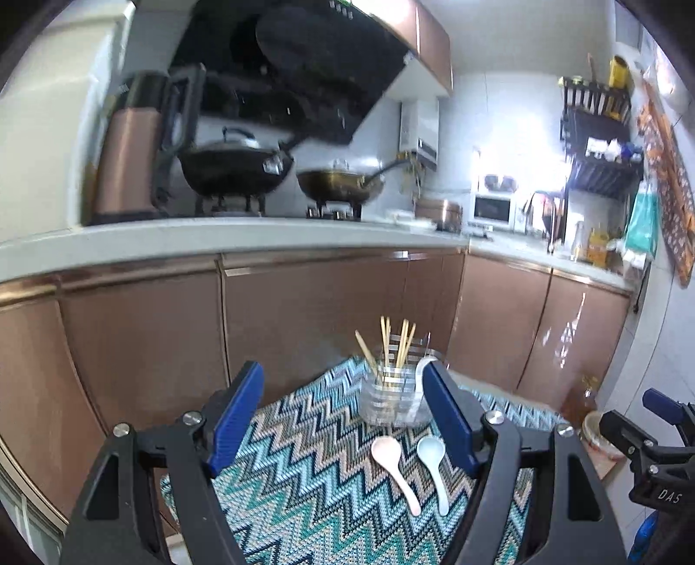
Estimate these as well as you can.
Input: the depth at point (273, 270)? Report lengths in meters. Number only.
Output: 0.449
Input: How far does the camera sit from point (268, 83)? Report lengths in meters. Number only.
Output: 0.694
Input: At what distance from the camera does point (277, 76) appear? Report lengths in meters. Number only.
Output: 0.672
